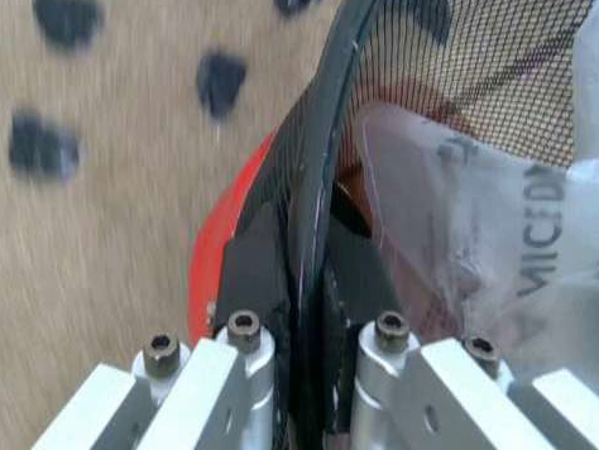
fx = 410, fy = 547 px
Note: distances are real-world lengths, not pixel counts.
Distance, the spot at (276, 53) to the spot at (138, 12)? 14.6 cm.
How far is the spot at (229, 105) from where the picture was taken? 42.3 cm.
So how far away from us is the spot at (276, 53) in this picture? 44.7 cm.
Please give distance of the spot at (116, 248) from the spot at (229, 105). 15.7 cm.
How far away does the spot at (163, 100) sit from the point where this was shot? 39.8 cm.
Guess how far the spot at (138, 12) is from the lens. 39.5 cm.
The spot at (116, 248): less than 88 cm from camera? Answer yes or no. Yes.
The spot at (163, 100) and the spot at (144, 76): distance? 2.5 cm.
